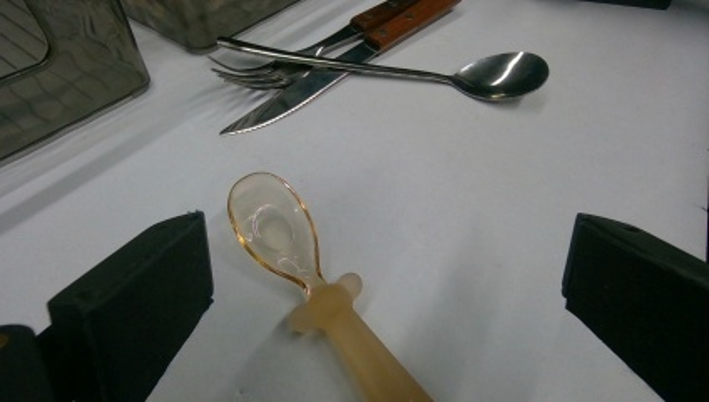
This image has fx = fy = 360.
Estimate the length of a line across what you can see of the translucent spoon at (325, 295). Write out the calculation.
Physical span: about 2.7 cm
Edge pixels: (290, 317), (357, 276)
Span in pixels = sqrt((357 - 290)^2 + (317 - 276)^2) = 79 px
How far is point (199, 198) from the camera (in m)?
0.148
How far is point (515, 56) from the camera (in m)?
0.205
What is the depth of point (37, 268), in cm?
12.4
